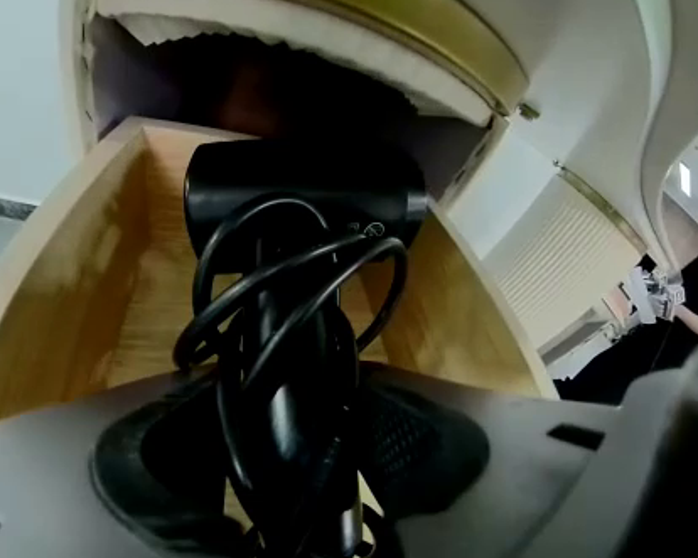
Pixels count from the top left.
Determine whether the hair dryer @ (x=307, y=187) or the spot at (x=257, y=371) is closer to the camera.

the spot at (x=257, y=371)

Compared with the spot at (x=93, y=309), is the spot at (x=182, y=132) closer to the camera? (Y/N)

N

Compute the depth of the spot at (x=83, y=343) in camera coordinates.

around 0.09 m

